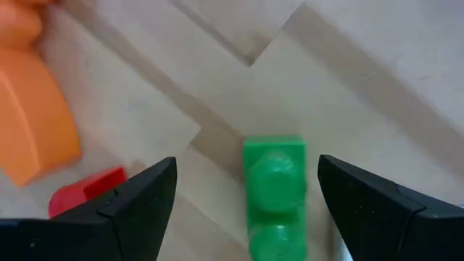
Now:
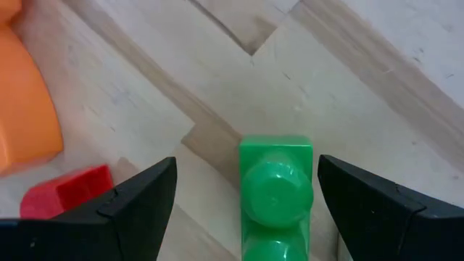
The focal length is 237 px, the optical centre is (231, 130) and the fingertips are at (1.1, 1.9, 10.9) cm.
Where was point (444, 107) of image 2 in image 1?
[418, 106]
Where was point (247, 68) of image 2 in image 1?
[246, 77]
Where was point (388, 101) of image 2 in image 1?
[371, 102]
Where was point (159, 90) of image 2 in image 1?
[168, 98]
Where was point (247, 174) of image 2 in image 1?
[250, 170]
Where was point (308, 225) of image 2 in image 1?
[304, 210]
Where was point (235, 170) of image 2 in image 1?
[239, 167]
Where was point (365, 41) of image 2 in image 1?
[348, 51]
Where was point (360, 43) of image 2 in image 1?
[344, 53]
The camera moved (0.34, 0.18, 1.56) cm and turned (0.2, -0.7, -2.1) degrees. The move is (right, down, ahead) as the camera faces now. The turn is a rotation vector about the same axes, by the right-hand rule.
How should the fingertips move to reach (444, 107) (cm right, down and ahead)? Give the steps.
Same point in image 1: (418, 106)
Lens distortion: small
With the camera's turn undone = (418, 106) rotated by (-0.2, 0.7, 2.1) degrees = (423, 114)
Shift in x = 423 - 444 = -21 px
Pixels from centre = 423 - 231 = 192 px
Depth = (focal length * move right - pixels from centre * move ahead) / shift = (237 * 0.34 - 192 * 1.56) / (-21) = (80.58 - 299.52) / (-21) = -218.94 / (-21) = 10.4 cm
Right of the camera ~ 9.5 cm
Down from the camera ~ -1.0 cm
From the fingertips = (right, down, depth) - fingertips = (9.5, -1.0, 10.4) - (1.1, 1.9, 10.9) = (8.4, -2.9, -0.5) cm
Between the fingers? no
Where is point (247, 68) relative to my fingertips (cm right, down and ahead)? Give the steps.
Same point in image 1: (246, 77)
Lens distortion: small
With the camera's turn undone = (246, 77) rotated by (-0.2, 0.7, 2.1) degrees = (251, 78)
Shift in y = 78 - 68 = 10 px
Pixels from centre = 78 - 130 = -52 px
Depth = (focal length * move down - pixels from centre * move ahead) / shift = (237 * 0.18 - (-52) * 1.56) / 10 = (42.66 - (-81.12)) / 10 = 123.78 / 10 = 12.4 cm
Right of the camera = (x - centre x) * depth / focal length = (247 - 231) * 12.4 / 237 = 0.8 cm
Down from the camera = (y - centre y) * depth / focal length = (68 - 130) * 12.4 / 237 = -3.2 cm
From the fingertips = (right, down, depth) - fingertips = (0.8, -3.2, 12.4) - (1.1, 1.9, 10.9) = (-0.3, -5.1, 1.5) cm
Between the fingers? no
